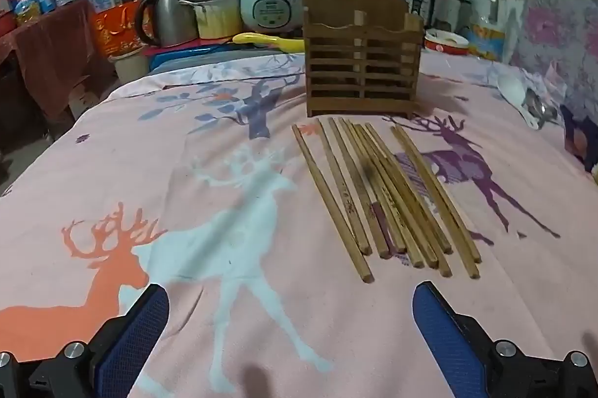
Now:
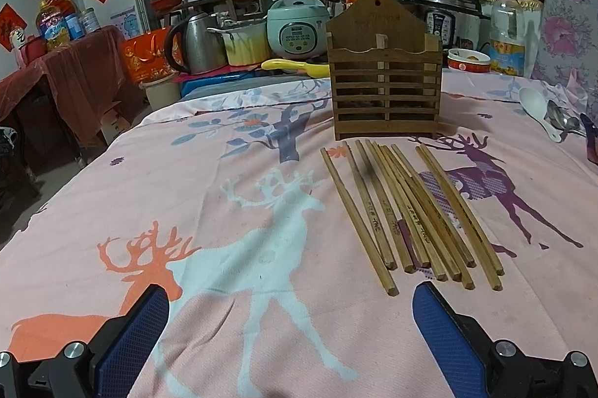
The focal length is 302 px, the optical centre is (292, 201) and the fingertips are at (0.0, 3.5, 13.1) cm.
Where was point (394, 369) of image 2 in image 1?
[372, 360]
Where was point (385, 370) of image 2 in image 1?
[362, 361]
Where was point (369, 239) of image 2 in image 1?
[343, 221]
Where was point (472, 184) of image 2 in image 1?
[448, 168]
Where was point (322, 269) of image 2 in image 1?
[294, 253]
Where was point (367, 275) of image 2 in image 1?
[341, 261]
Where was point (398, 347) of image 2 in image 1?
[374, 337]
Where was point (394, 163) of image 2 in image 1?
[368, 143]
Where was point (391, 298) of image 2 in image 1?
[367, 285]
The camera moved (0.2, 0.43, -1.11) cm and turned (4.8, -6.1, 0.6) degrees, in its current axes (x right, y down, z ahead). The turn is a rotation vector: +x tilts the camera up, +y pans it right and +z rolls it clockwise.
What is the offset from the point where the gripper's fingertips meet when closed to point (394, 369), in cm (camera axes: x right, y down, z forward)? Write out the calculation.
Same point in image 1: (372, 360)
Lens distortion: too large to triangulate
Depth by eye ≈ 13.9 cm
Right of the camera ≈ 5.5 cm
Down from the camera ≈ 9.1 cm
Offset = (right, down, depth) − fingertips = (5.5, 9.1, 13.9) − (0.0, 3.5, 13.1) = (5.5, 5.6, 0.8) cm
If I closed now, would that point be between the fingertips? no
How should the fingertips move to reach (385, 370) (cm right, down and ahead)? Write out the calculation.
Same point in image 1: (362, 361)
Lens distortion: too large to triangulate
Depth by eye ≈ 14.0 cm
Right of the camera ≈ 5.0 cm
Down from the camera ≈ 9.2 cm
Offset = (right, down, depth) − fingertips = (5.0, 9.2, 14.0) − (0.0, 3.5, 13.1) = (5.0, 5.7, 0.9) cm
If I closed now, would that point be between the fingertips? no
